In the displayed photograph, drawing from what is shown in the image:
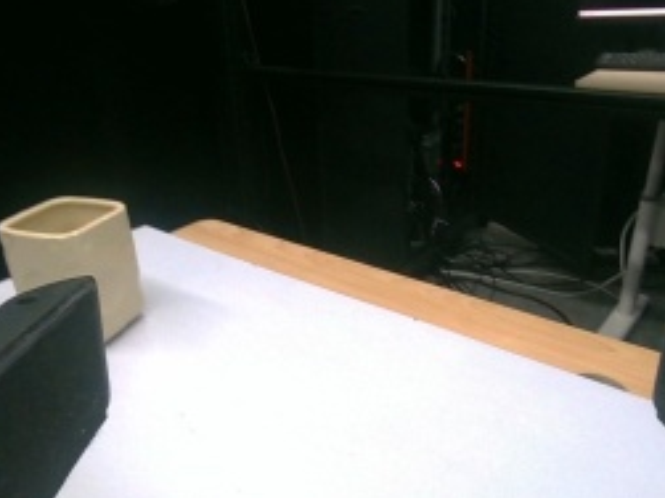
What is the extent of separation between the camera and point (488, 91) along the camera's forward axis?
1175mm

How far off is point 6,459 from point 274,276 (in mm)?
548

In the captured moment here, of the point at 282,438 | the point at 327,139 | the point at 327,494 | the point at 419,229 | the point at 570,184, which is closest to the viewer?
the point at 327,494

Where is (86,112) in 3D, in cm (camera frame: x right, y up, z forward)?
(-56.7, 31.4, 130.9)

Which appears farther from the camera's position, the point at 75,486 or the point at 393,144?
the point at 393,144

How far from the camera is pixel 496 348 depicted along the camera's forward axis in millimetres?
475

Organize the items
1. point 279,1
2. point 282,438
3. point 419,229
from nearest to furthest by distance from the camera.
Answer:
1. point 282,438
2. point 279,1
3. point 419,229

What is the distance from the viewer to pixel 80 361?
0.263 feet

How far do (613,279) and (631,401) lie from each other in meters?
1.624

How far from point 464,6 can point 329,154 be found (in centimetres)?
84.8

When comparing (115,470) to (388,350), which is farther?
(388,350)

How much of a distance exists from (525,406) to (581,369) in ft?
0.312

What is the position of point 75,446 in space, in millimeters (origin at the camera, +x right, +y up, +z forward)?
(-36, -27, 78)

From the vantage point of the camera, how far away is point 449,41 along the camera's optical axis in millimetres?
2089

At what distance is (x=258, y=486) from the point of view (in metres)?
0.347

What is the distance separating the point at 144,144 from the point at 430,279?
1078 millimetres

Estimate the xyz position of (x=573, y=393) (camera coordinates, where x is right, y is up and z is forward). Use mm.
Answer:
(175, -105, 421)

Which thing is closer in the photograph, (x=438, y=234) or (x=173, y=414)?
(x=173, y=414)

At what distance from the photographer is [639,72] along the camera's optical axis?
1298 millimetres

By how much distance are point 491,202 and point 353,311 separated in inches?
71.76

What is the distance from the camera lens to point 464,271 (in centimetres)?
209.1

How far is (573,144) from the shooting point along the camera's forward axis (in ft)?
5.875

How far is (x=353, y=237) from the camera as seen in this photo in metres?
1.777
